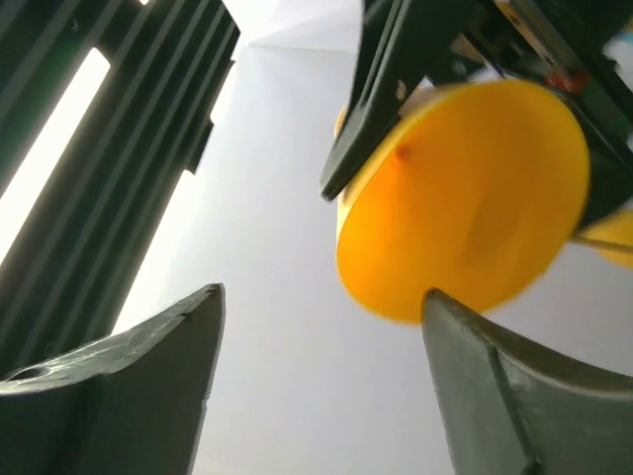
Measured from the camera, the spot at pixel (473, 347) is 97 millimeters away.
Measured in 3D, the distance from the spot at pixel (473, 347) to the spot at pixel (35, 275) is 2143 millimeters.
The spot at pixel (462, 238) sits 158 millimeters from the camera.
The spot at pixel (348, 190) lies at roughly 156 millimeters from the camera.
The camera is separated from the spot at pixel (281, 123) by 876 millimeters.
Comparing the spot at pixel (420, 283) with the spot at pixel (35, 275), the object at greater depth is the spot at pixel (35, 275).
